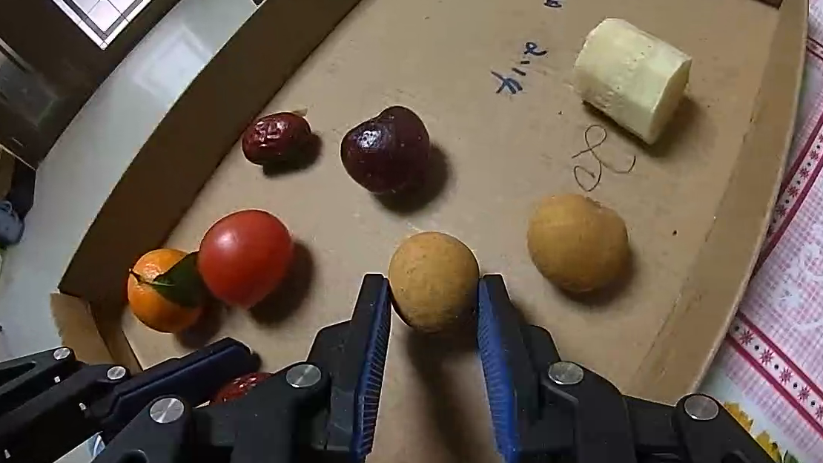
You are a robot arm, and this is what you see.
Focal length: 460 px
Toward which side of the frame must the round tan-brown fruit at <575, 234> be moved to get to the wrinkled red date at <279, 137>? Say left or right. left
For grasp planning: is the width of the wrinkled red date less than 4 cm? yes
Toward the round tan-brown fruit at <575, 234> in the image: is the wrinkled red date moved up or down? down
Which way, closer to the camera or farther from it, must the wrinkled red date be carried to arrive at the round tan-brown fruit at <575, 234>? closer
